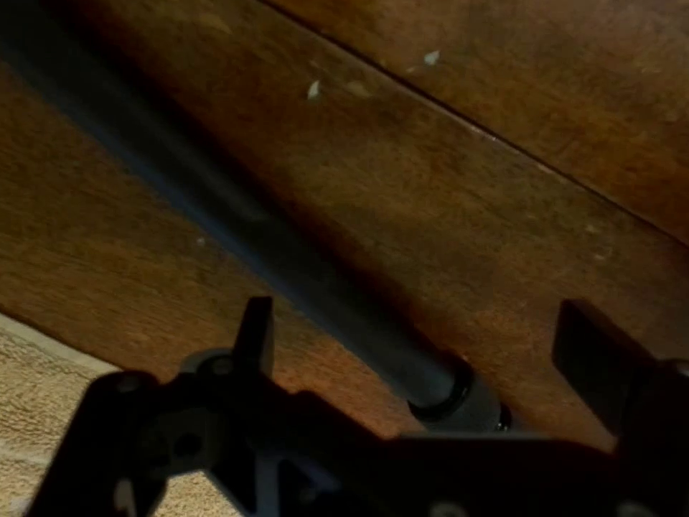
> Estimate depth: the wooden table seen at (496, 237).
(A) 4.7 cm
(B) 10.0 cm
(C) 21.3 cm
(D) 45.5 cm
(C) 21.3 cm
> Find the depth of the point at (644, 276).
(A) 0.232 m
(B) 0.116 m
(A) 0.232 m
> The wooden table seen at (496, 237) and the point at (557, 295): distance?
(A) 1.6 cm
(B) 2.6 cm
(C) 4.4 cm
(C) 4.4 cm
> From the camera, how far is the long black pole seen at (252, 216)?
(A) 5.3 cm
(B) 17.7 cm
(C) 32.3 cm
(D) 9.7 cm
(B) 17.7 cm
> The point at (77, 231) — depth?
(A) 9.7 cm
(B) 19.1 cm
(B) 19.1 cm
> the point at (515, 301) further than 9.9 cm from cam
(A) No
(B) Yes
(B) Yes
